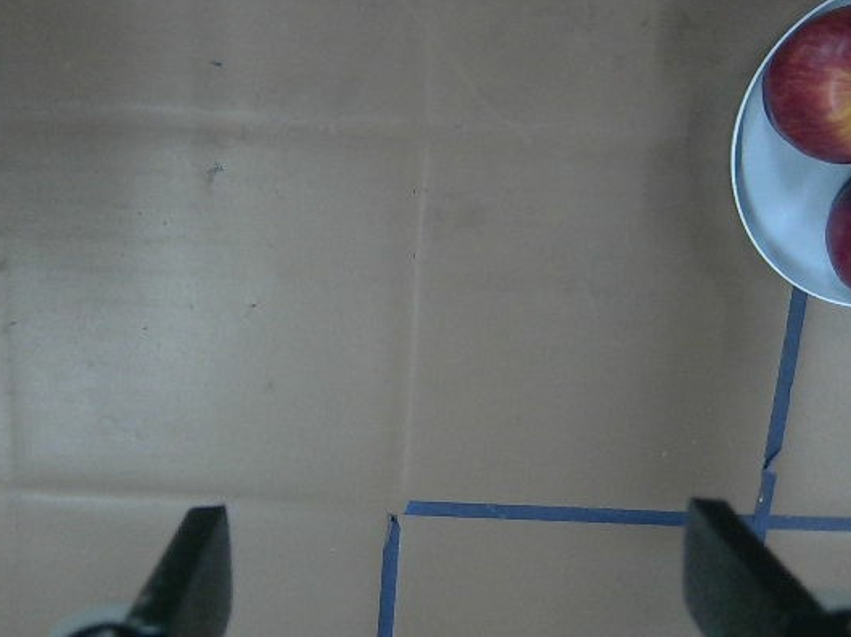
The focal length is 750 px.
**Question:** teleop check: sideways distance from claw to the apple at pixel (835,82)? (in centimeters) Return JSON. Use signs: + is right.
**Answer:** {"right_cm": 19.6}

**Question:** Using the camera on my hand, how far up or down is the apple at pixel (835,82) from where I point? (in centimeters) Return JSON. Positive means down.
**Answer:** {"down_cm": -11.8}

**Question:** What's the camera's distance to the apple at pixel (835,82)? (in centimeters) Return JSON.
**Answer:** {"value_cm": 35.6}

